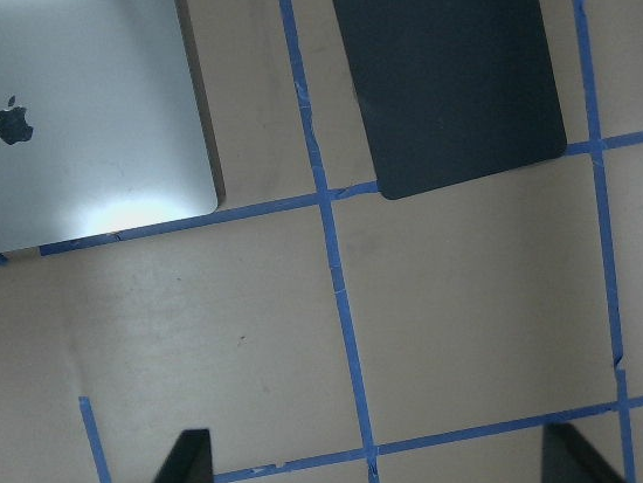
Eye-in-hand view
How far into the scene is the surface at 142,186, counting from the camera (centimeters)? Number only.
46.3
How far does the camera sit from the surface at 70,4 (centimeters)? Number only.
44.3
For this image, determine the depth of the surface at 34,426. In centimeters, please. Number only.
50.1
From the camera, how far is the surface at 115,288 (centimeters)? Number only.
48.2
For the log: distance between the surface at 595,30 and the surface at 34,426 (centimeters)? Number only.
60.2
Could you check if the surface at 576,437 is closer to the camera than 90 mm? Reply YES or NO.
NO.
